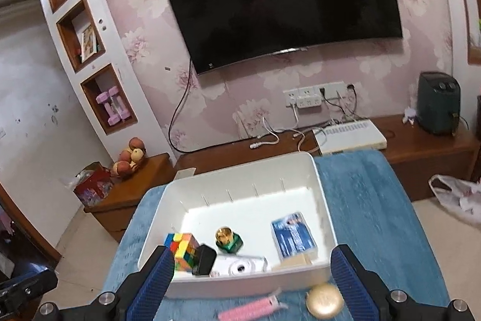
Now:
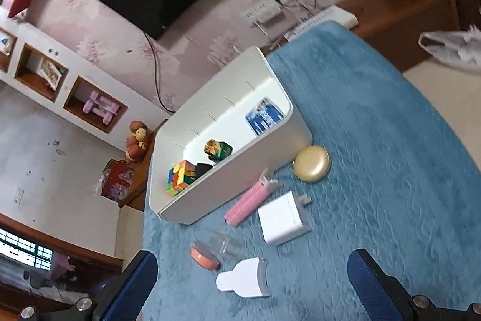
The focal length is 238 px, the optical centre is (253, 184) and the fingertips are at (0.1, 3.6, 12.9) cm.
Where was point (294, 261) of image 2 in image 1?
out of view
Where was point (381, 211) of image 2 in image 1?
out of view
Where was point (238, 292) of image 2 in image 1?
out of view
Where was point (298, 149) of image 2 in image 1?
[317, 283]
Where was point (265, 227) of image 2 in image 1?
out of view
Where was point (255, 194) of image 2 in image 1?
[261, 310]
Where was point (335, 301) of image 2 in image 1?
out of view
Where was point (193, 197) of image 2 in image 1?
[193, 285]
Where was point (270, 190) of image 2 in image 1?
[274, 310]
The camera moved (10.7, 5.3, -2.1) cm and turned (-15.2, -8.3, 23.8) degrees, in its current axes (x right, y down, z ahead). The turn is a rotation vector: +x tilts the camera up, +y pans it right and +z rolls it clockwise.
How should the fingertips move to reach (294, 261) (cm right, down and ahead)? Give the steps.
In image 1: out of view, so can't triangulate
Depth by eye ≈ 29.4 cm
Right of the camera ≈ 5.2 cm
Down from the camera ≈ 10.0 cm
Offset = (right, down, depth) - fingertips = (5.2, 10.0, 29.4) - (0.1, 3.6, 12.9) = (5.1, 6.4, 16.5) cm
Is that point where the fingertips would close? no
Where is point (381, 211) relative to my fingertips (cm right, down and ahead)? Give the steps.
In image 1: out of view, so can't triangulate
Depth by eye ≈ 24.7 cm
Right of the camera ≈ 14.8 cm
Down from the camera ≈ 3.1 cm
Offset = (right, down, depth) - fingertips = (14.8, 3.1, 24.7) - (0.1, 3.6, 12.9) = (14.7, -0.5, 11.8) cm
Is that point where the fingertips would close? no
